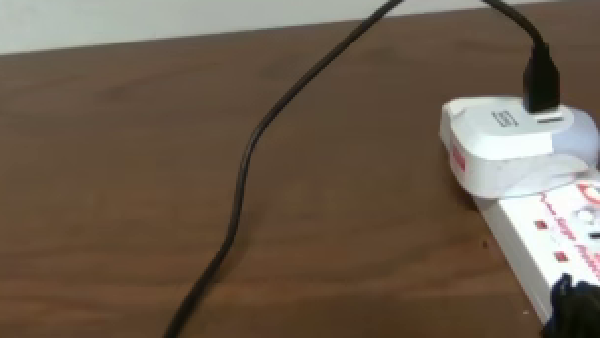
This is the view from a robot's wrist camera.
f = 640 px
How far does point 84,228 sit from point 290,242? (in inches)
4.9 inches

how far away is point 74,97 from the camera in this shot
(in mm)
512 millimeters

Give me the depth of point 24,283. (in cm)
34.0 centimeters

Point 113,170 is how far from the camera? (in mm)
424 millimeters

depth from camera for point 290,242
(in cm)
36.0 centimeters

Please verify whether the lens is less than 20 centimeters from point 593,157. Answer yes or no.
no

